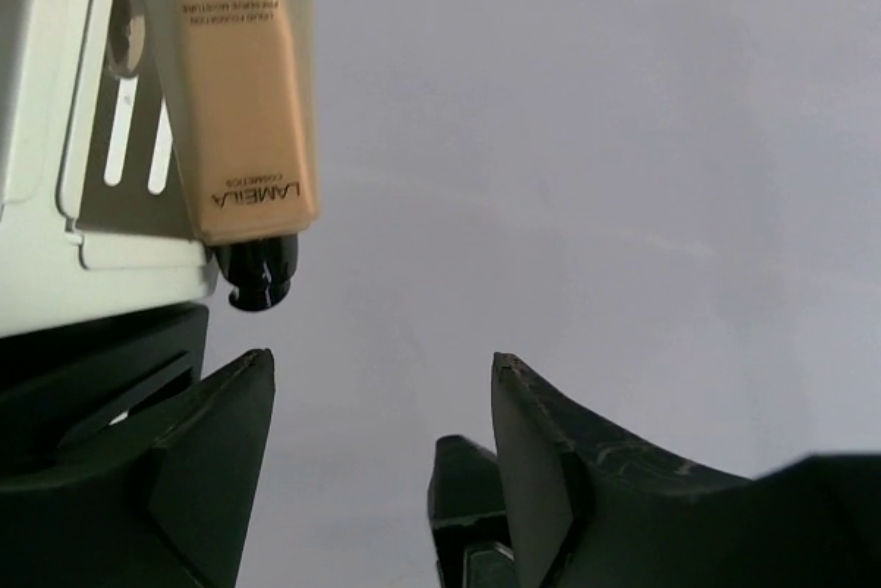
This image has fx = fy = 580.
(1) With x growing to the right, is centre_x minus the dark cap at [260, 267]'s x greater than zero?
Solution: Yes.
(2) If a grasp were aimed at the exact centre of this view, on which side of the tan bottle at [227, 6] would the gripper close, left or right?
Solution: Right.
